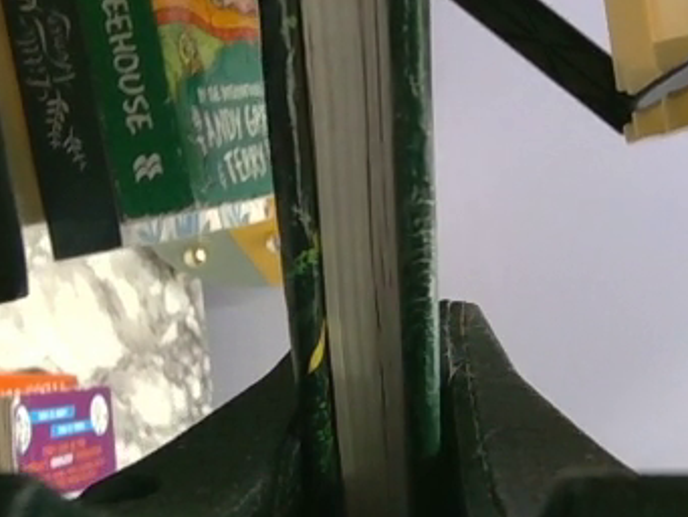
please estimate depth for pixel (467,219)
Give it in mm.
970mm
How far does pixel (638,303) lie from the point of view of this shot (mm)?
908mm
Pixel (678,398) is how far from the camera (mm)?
886mm
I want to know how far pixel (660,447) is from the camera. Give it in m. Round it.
0.89m
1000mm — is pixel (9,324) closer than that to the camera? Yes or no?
Yes
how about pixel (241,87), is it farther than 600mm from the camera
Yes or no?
No
